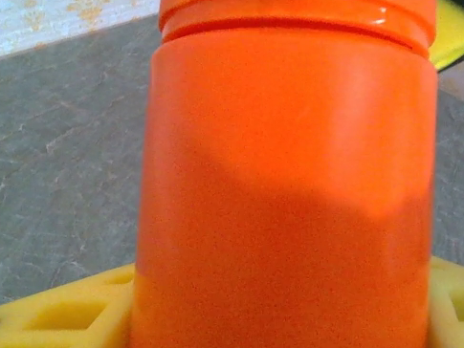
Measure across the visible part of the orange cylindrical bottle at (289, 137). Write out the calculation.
Physical size ≈ 4.8 cm
Opposite edges: (146, 132), (434, 143)
Size in pixels = sqrt((434 - 146)^2 + (143 - 132)^2) = 288 px
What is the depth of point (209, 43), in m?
0.054
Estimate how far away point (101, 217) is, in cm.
29.7
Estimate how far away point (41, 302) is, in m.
0.066
